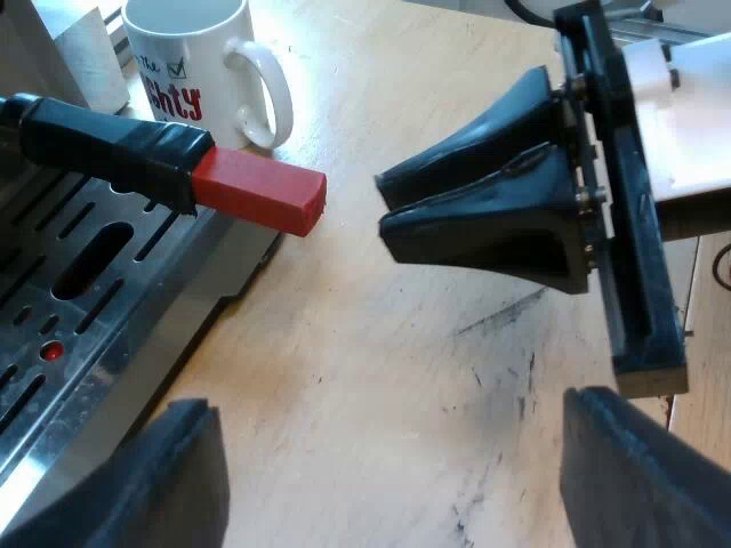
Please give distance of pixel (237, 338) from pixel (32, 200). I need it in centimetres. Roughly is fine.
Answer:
14
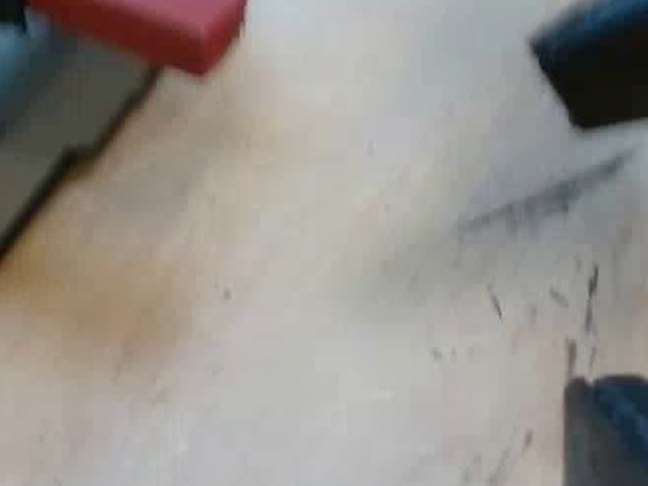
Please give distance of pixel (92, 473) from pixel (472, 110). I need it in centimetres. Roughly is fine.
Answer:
19
